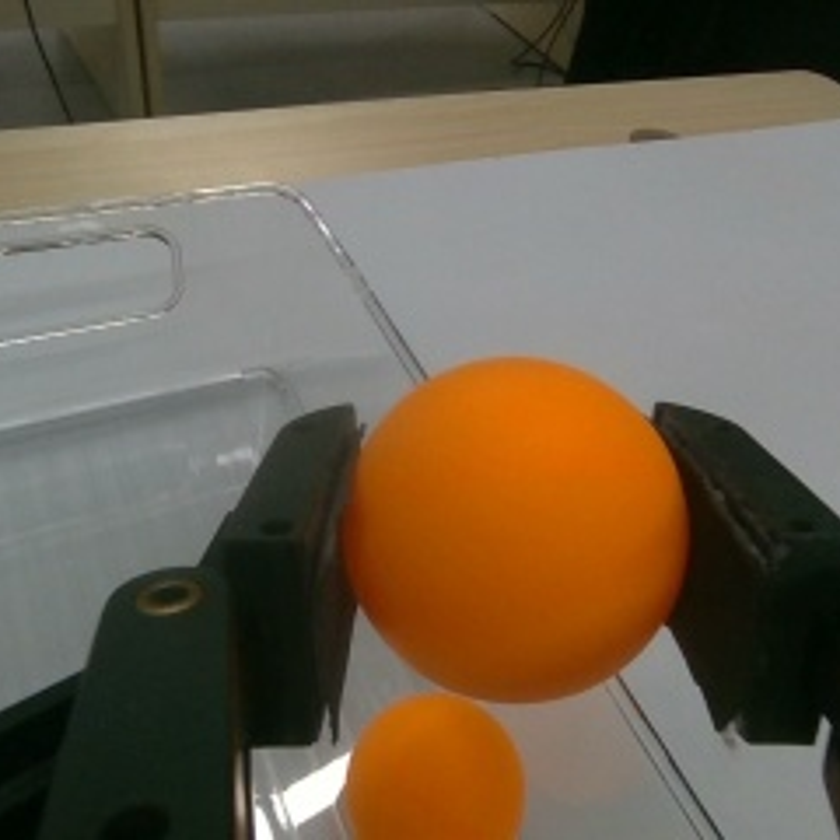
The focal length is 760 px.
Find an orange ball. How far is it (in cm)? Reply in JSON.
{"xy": [516, 516], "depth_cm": 7.1}
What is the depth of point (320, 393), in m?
0.275
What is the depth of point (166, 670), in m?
0.059
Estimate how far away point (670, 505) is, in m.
0.075
